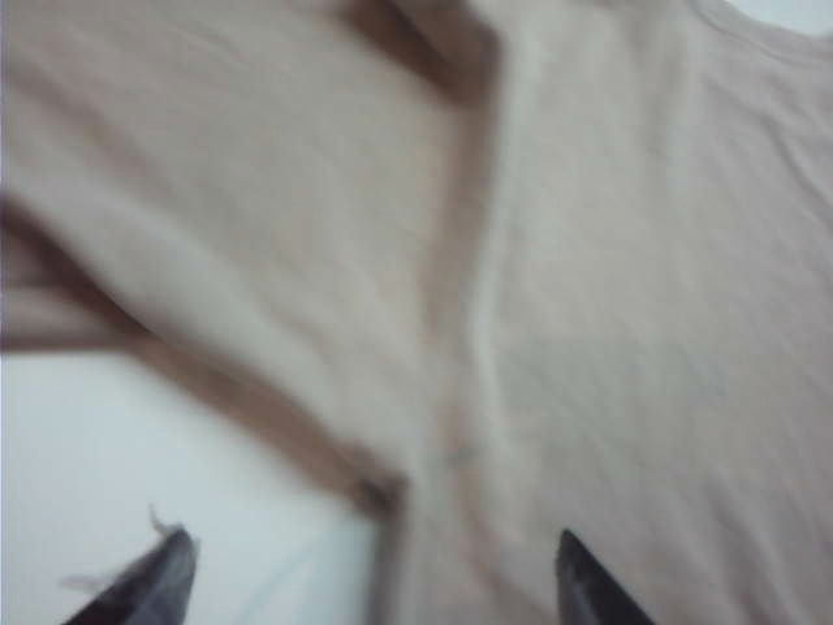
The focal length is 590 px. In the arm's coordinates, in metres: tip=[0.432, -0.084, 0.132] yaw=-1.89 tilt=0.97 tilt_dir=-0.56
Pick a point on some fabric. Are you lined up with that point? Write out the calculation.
Fabric: at (518, 237)
Where the gripper would land, going straight down: (288, 561)
Offset right in the picture: about 0.077 m
Offset up in the picture: about 0.124 m
Picture right, in the arm's axes = (cos(yaw), sin(yaw)) = (cos(-1.89), sin(-1.89)) = (-0.314, -0.949)
Picture up, in the arm's axes = (-sin(yaw), cos(yaw)) = (0.949, -0.314)
Move = offset right * picture right + offset up * picture up = 0.077 * (-0.314, -0.949) + 0.124 * (0.949, -0.314) = (0.093, -0.112) m
Goal = tip + move = (0.432, -0.084) + (0.093, -0.112) = (0.525, -0.196) m
Length of the move = sqrt(0.093^2 + (-0.112)^2) = 0.146 m
Lined up (within 0.02 m)? 0.146 >= 0.02, so no
